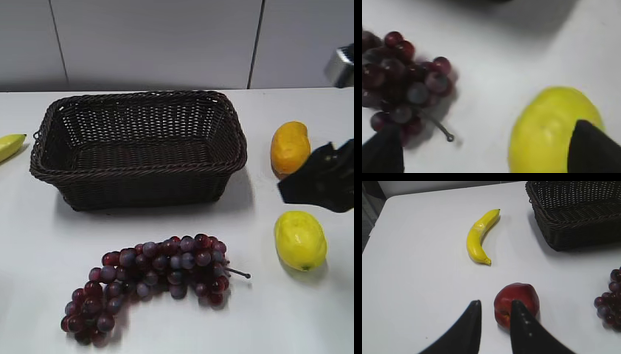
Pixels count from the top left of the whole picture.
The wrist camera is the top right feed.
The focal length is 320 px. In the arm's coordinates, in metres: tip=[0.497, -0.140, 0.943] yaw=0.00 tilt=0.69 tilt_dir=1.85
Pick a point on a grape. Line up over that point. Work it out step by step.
Grape: at (365, 64)
Where the gripper would land: (517, 153)
Error right in the image ~ -0.106 m
Error up in the image ~ 0.064 m
Image right, in the arm's axes = (cos(yaw), sin(yaw)) = (cos(0.00), sin(0.00)) = (1.000, 0.000)
Image up, in the arm's axes = (-sin(yaw), cos(yaw)) = (0.000, 1.000)
Move = error right * image right + error up * image up = -0.106 * (1.000, 0.000) + 0.064 * (0.000, 1.000) = (-0.106, 0.064) m
Target = tip + move = (0.497, -0.140) + (-0.106, 0.064) = (0.391, -0.076) m
Length of the move = sqrt((-0.106)**2 + 0.064**2) = 0.124 m
Already lined up (within 0.02 m)? 0.124 >= 0.02, so no
